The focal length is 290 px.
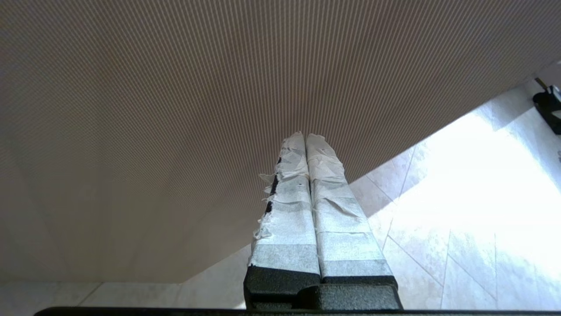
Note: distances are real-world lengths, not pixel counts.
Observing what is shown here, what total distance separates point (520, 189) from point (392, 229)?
149.2cm

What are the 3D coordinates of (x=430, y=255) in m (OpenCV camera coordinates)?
(0.674, 0.423, 1.255)

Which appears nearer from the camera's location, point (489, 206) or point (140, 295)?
point (140, 295)

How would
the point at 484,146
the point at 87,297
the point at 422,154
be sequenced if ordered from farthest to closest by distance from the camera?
the point at 484,146, the point at 422,154, the point at 87,297

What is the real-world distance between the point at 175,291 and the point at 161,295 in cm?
3.6

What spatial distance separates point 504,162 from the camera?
2.163 meters

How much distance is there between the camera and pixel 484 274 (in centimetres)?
133.9

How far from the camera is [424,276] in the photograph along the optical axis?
3.825 feet

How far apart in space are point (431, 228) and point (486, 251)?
378 millimetres

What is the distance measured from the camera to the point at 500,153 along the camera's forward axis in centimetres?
219.4

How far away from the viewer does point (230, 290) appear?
2.590 ft

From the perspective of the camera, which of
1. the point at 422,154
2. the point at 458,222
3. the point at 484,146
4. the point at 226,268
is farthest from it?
the point at 484,146

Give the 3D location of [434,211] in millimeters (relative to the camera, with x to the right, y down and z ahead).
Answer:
(789, 261, 1439)

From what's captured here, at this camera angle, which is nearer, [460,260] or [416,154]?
[460,260]

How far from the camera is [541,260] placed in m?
1.646

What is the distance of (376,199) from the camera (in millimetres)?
1291

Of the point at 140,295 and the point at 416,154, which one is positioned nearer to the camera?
the point at 140,295

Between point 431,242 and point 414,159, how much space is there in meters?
0.503

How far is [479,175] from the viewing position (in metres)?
1.869

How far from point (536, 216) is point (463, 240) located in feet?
3.185

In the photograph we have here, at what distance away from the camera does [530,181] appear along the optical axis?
86.55 inches

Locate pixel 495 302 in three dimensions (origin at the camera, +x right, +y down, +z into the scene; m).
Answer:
(0.983, 0.645, 1.271)

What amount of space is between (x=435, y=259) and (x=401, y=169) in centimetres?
47.4
